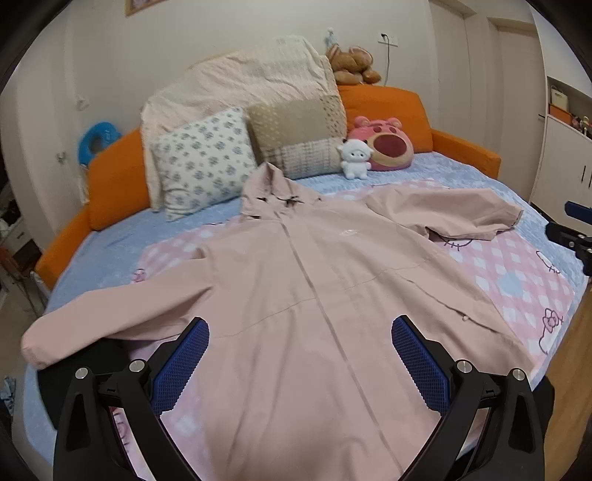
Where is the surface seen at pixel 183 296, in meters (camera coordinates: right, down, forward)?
(-0.227, 0.084, 0.402)

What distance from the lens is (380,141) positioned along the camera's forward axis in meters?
0.840

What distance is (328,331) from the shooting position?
352 mm

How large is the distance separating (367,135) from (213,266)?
0.809 metres

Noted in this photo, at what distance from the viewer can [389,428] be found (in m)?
0.213

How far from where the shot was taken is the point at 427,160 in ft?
3.155

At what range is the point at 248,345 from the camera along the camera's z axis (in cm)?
33.6

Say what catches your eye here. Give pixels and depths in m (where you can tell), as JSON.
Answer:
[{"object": "pale pink hooded jacket", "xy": [318, 296], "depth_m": 0.409}, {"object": "bed", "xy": [518, 281]}, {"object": "dark garment", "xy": [85, 355]}, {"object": "brown teddy", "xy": [351, 68], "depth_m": 0.871}, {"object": "floral pillow", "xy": [202, 172], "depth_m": 0.733}]

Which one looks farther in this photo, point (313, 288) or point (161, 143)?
point (161, 143)

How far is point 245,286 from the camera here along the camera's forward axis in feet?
1.413

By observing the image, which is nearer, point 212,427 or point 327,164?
point 212,427

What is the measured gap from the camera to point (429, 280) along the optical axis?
1.308ft

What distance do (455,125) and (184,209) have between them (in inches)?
78.73

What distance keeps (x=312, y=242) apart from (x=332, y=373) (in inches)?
11.42

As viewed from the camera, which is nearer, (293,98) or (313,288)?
(313,288)

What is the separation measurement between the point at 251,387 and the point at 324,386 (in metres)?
0.109

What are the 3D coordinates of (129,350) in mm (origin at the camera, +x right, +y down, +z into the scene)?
(-357, 205, 348)

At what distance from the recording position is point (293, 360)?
312mm
